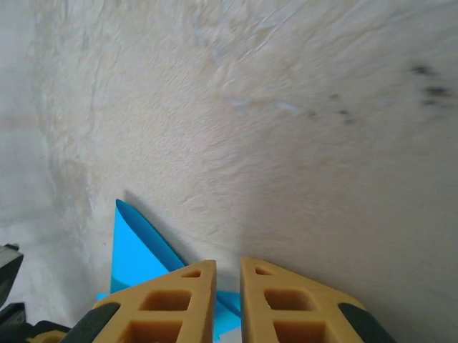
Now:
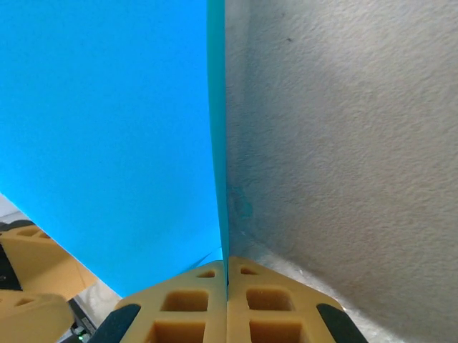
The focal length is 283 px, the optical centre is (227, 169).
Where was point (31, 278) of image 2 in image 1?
out of view
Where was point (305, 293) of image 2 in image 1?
on the gripper
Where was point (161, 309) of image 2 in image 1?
on the gripper
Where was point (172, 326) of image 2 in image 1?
on the gripper
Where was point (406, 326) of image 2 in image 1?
out of view
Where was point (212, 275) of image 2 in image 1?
on the gripper
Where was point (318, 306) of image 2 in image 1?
on the gripper
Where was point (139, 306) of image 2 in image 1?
on the gripper
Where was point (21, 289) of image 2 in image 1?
out of view
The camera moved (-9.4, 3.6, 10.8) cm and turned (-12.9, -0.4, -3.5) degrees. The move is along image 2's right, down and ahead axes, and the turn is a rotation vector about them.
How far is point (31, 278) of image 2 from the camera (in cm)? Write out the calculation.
In image 1: out of view, so can't triangulate
Estimated depth ≈ 16.6 cm
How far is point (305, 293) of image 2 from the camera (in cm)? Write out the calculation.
In image 1: it moves with the camera, so can't triangulate
Estimated depth ≈ 6.8 cm
